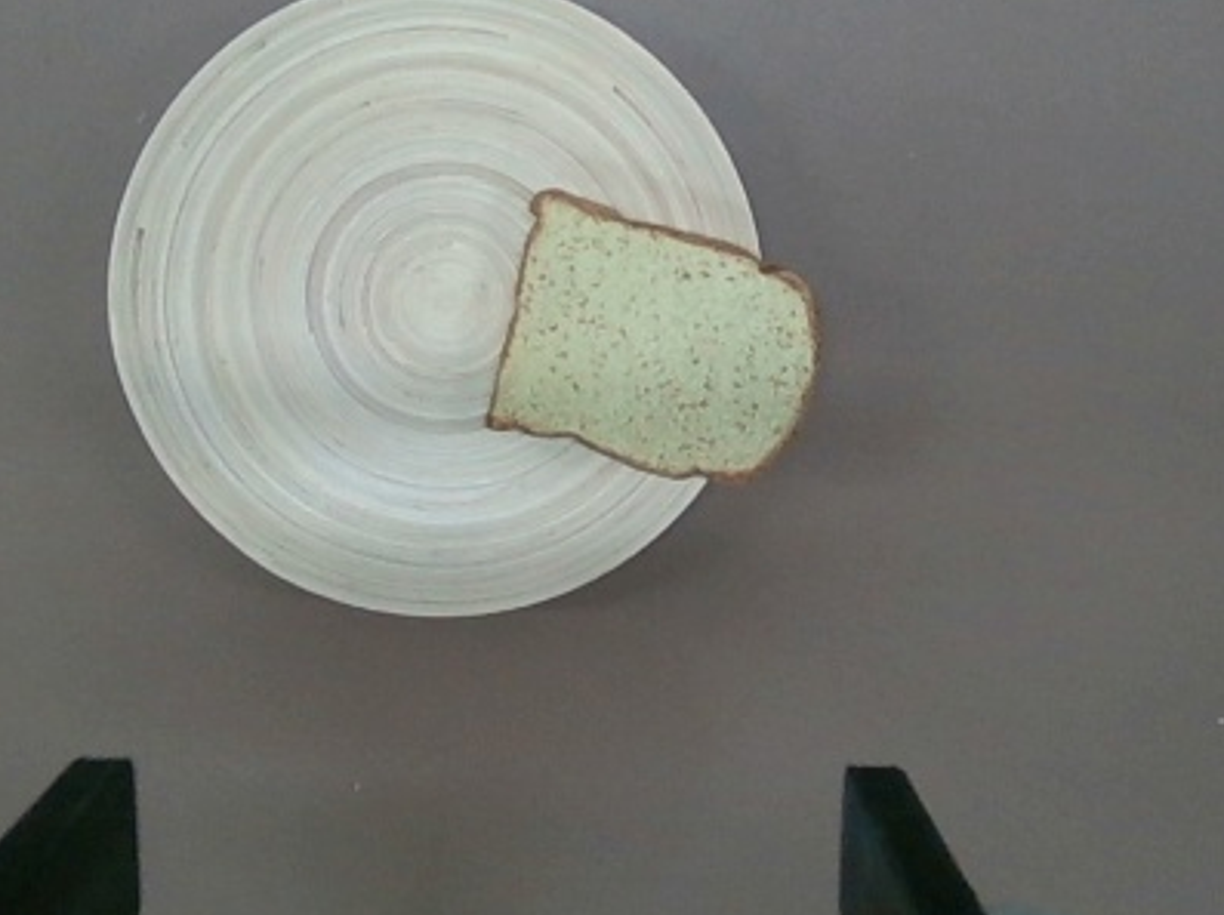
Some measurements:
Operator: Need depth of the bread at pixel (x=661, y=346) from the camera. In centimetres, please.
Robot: About 54.1 cm.
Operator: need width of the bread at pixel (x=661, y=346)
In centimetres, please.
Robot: About 14.0 cm.
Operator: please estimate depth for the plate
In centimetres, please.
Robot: About 56.7 cm.
